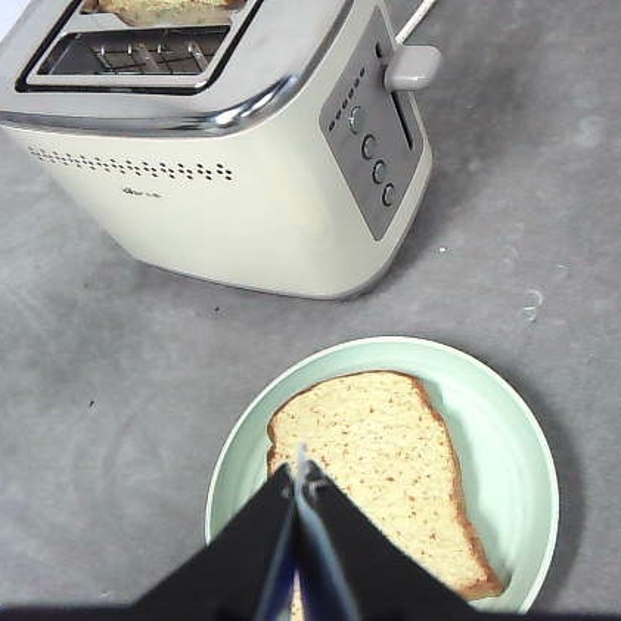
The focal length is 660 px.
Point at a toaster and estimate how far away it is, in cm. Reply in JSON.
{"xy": [247, 148], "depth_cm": 33.7}
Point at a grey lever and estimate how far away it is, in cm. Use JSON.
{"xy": [413, 67], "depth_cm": 37.0}
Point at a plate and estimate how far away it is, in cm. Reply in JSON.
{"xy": [509, 475], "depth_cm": 36.6}
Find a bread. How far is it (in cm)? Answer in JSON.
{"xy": [370, 427], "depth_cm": 39.3}
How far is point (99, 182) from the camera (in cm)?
42.8
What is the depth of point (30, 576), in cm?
46.8
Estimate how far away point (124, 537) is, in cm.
45.1
